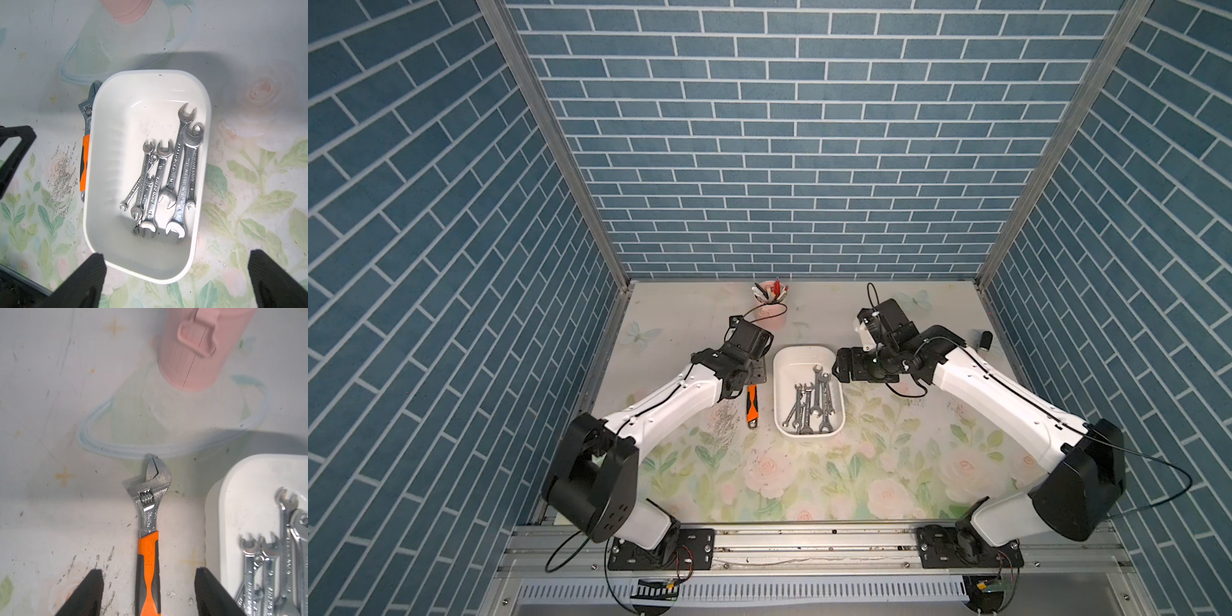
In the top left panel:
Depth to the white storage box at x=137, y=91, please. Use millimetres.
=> 270 millimetres.
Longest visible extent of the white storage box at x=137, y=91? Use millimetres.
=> 247 millimetres.
